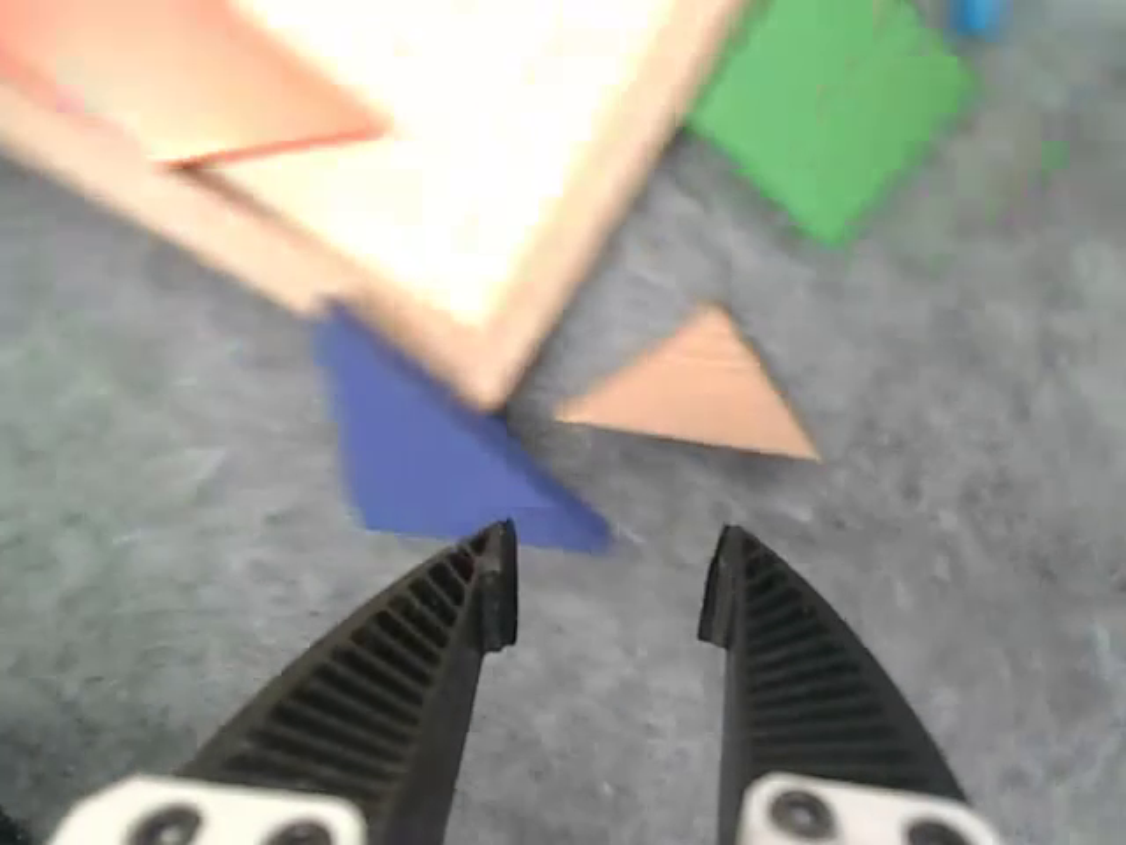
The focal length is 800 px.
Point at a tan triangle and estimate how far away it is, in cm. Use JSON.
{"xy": [695, 395], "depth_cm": 14.3}
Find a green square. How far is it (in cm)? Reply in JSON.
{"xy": [827, 97], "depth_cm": 12.9}
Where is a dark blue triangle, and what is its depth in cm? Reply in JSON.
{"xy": [423, 467], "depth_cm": 14.2}
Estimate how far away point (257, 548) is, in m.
0.160
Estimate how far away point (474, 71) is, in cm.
13.1
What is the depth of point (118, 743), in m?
0.174
